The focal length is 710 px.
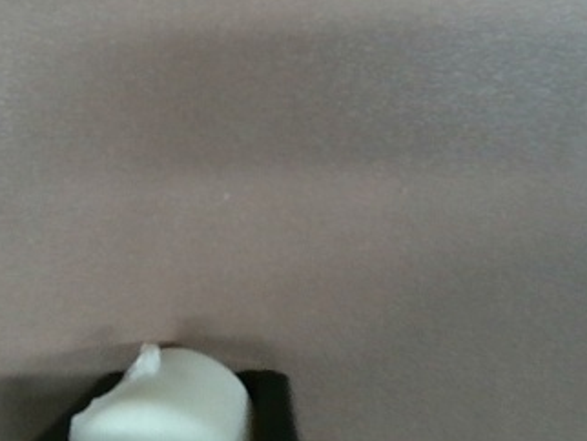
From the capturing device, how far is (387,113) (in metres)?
0.15

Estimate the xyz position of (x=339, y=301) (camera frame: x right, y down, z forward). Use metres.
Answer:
(0.010, 0.018, 0.160)

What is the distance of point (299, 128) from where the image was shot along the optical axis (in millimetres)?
152

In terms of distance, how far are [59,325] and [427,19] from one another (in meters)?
0.10

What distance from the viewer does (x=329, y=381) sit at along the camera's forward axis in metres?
0.16

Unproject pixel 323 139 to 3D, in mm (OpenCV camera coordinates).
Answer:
(6, -18, 153)

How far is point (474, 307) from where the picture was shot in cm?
16.6

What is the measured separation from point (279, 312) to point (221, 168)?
1.36 inches

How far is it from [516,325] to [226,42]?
0.302 ft

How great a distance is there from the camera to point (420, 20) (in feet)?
0.50

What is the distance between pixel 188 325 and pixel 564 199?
89mm

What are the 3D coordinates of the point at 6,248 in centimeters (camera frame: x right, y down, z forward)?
(-6.0, 0.6, 14.4)

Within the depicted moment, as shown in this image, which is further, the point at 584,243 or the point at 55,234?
the point at 584,243

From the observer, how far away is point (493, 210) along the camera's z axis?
0.16m

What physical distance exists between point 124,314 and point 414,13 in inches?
3.54

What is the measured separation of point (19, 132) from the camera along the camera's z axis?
0.462 feet

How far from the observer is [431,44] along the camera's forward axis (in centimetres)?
15.4

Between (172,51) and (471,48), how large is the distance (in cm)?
6.5

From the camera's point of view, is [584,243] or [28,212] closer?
[28,212]

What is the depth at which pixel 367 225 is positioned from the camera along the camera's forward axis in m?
0.16

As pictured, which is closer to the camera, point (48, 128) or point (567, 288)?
point (48, 128)
